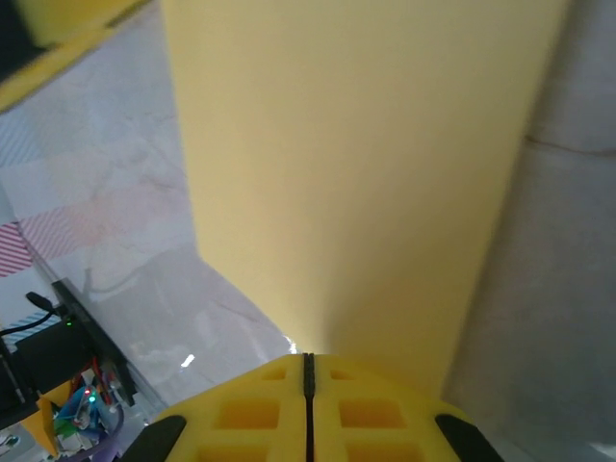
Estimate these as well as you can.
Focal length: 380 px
Compute the norm of the vector from the paper seen at [356, 173] to pixel [564, 157]. Reply in plain English.
The vector from the paper seen at [356, 173] to pixel [564, 157] has a length of 36 mm.
Need the farther of pixel [83, 205] and the paper seen at [356, 173] from the camera. Reply in plain English.
Depth comparison of pixel [83, 205] and the paper seen at [356, 173]: the farther is pixel [83, 205].
Quick one: depth of pixel [414, 408]? Reply in plain English.
The z-distance from the camera to pixel [414, 408] is 64 mm.
